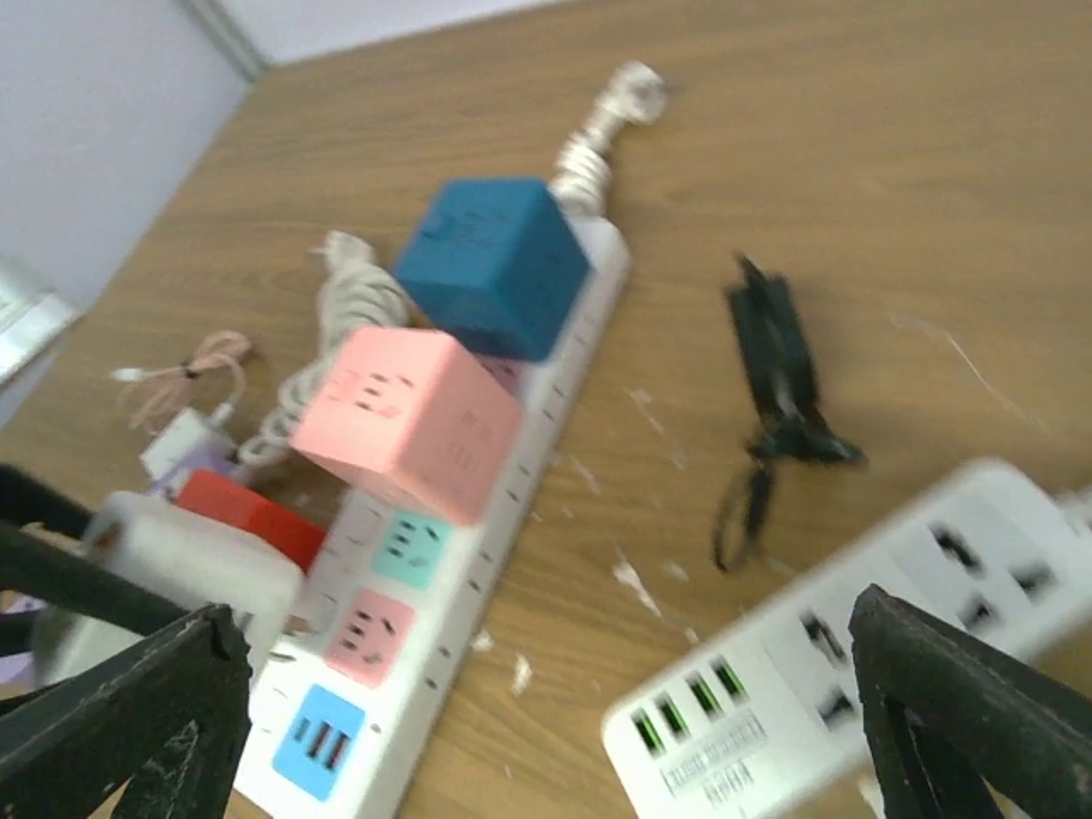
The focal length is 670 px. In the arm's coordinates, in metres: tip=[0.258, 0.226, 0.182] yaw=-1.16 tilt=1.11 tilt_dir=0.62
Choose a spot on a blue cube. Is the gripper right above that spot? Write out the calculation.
Blue cube: at (495, 263)
Going straight down, the gripper lands at: (731, 763)
Error right in the image: about -0.054 m
Error up in the image: about 0.174 m
Image right, in the arm's axes = (cos(yaw), sin(yaw)) = (cos(-1.16), sin(-1.16)) = (0.399, -0.917)
Image up, in the arm's axes = (-sin(yaw), cos(yaw)) = (0.917, 0.399)
Move = error right * image right + error up * image up = -0.054 * (0.399, -0.917) + 0.174 * (0.917, 0.399) = (0.138, 0.119) m
Goal = tip + move = (0.258, 0.226) + (0.138, 0.119) = (0.396, 0.345) m
Length of the move = sqrt(0.138^2 + 0.119^2) = 0.182 m
Lined up (within 0.02 m)? 0.182 >= 0.02, so no
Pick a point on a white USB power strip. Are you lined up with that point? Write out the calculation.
White USB power strip: at (748, 724)
Going straight down, the gripper lands at: (731, 763)
Error right in the image: about 0.007 m
Error up in the image: about 0.010 m
Image right, in the arm's axes = (cos(yaw), sin(yaw)) = (cos(-1.16), sin(-1.16)) = (0.399, -0.917)
Image up, in the arm's axes = (-sin(yaw), cos(yaw)) = (0.917, 0.399)
Move = error right * image right + error up * image up = 0.007 * (0.399, -0.917) + 0.010 * (0.917, 0.399) = (0.012, -0.002) m
Goal = tip + move = (0.258, 0.226) + (0.012, -0.002) = (0.270, 0.224) m
Length of the move = sqrt(0.012^2 + (-0.002)^2) = 0.012 m
Lined up (within 0.02 m)? 0.012 < 0.02, so yes
